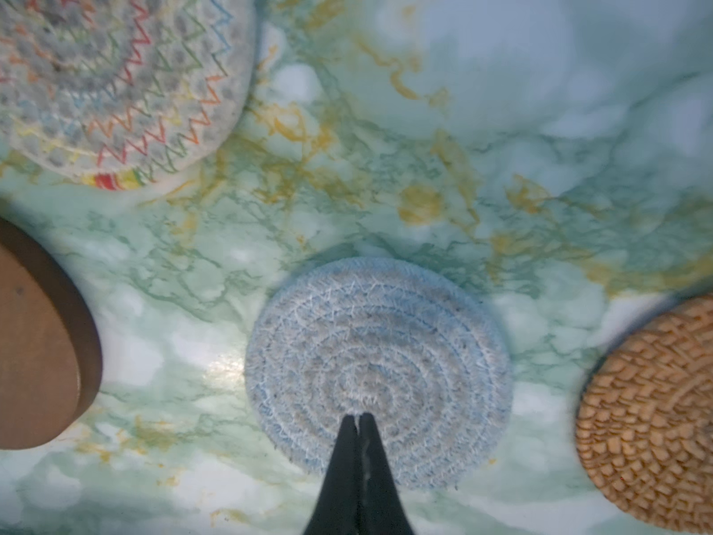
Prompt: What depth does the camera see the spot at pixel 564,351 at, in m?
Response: ~0.118 metres

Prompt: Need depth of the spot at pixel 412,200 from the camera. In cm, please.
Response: ~10.4 centimetres

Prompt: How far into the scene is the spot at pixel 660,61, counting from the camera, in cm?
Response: ~8.9 centimetres

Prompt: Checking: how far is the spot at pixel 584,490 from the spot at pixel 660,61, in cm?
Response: ~15.7 centimetres

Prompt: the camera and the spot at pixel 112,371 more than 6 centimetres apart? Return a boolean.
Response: true

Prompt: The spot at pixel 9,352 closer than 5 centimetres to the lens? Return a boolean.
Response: false

